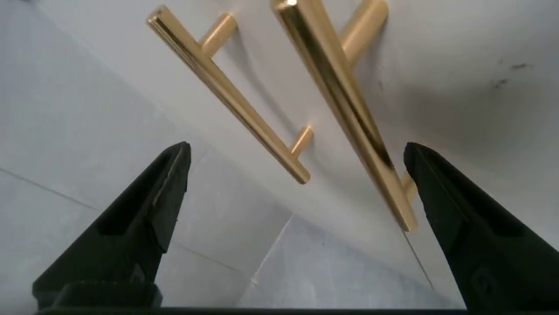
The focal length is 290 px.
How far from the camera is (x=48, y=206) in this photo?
0.47m

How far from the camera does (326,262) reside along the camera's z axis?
762 millimetres

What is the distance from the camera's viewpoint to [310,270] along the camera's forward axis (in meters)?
0.77

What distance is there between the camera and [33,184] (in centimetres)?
45.0

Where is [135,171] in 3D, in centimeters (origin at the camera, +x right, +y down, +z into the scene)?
(-27.0, 2.9, 54.5)

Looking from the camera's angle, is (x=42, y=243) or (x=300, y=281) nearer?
(x=42, y=243)

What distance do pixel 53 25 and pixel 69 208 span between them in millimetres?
291

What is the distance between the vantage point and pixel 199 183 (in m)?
0.64

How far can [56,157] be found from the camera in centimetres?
45.9

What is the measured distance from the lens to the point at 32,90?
416mm

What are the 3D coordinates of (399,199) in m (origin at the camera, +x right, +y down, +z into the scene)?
(0.058, 0.020, 0.136)

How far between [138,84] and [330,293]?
2.093ft

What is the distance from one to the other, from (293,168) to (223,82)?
0.08 m

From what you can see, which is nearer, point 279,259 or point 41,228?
point 41,228

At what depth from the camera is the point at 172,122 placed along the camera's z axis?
561 mm

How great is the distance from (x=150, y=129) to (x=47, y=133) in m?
0.15

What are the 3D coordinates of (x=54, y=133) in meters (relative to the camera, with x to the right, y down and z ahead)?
(-0.350, -0.036, 0.447)

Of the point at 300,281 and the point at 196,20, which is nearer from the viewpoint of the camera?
the point at 196,20

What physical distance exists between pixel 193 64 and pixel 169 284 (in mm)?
656

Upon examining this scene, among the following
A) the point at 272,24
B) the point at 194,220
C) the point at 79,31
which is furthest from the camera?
the point at 194,220

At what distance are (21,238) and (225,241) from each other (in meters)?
0.40

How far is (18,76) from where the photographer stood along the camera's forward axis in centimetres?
40.3

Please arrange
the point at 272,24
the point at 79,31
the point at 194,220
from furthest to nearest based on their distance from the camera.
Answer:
the point at 194,220, the point at 79,31, the point at 272,24
